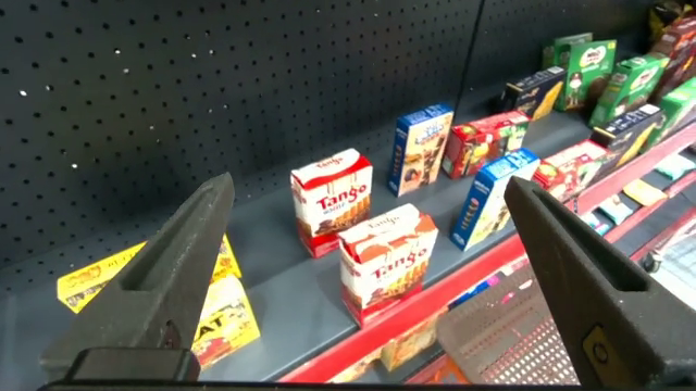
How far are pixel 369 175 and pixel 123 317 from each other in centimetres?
40.4

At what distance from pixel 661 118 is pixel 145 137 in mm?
843

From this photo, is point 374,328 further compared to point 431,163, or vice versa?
point 431,163

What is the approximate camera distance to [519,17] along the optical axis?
676mm

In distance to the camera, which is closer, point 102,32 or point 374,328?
point 102,32

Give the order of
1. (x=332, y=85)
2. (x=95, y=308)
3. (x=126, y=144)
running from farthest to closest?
(x=332, y=85), (x=126, y=144), (x=95, y=308)

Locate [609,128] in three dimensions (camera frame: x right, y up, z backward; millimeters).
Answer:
(429, 106, -564)

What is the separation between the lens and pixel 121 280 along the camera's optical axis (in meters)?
0.076

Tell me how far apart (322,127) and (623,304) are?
53.3 centimetres

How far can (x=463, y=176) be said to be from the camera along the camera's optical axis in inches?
24.78

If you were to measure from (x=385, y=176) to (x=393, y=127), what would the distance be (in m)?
0.102

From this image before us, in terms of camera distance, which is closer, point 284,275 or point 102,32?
point 102,32

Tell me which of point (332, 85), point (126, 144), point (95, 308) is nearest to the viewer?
point (95, 308)

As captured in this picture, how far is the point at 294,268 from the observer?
498 mm

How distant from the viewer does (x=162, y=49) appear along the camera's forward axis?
0.395 m

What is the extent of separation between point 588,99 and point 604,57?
0.090 m

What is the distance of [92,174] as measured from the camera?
43.7 centimetres

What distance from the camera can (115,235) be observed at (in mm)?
500

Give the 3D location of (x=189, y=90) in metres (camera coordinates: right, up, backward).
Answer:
(-0.192, 0.128, -0.436)

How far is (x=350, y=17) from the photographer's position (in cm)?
49.2

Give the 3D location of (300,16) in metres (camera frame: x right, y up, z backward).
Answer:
(-0.056, 0.229, -0.454)

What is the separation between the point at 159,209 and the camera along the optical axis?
0.513 meters

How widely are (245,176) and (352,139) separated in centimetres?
20.0
